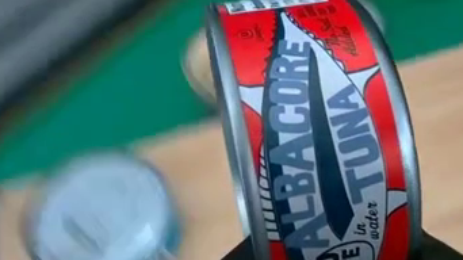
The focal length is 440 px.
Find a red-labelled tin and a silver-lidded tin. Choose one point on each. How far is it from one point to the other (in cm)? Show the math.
Red-labelled tin: pixel (320, 141), depth ≈ 7.9 cm
Silver-lidded tin: pixel (100, 221), depth ≈ 25.8 cm
Gap in the image plane ≈ 12.1 cm
Depth gap = 25.8 - 7.9 = 17.9 cm
Total distance = √(gap in the image plane² + depth gap²) = √(12.1² + 17.9²) = 21.6 cm
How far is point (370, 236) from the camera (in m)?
0.084
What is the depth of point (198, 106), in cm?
39.4
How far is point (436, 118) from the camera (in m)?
0.327
